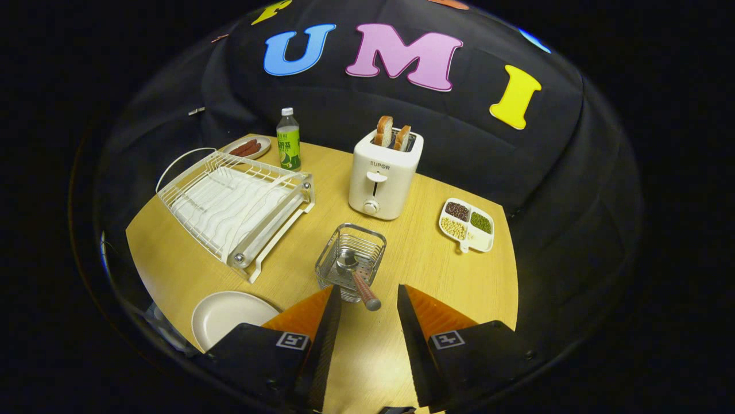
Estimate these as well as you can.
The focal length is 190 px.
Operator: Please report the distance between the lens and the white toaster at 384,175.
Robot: 314 millimetres.
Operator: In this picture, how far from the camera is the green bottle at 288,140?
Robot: 393 millimetres.
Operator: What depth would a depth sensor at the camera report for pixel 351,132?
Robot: 611 millimetres.
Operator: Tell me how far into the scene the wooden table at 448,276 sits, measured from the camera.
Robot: 314 millimetres.
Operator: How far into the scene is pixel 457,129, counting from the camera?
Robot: 515 millimetres.
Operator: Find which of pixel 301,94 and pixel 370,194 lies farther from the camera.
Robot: Pixel 301,94.
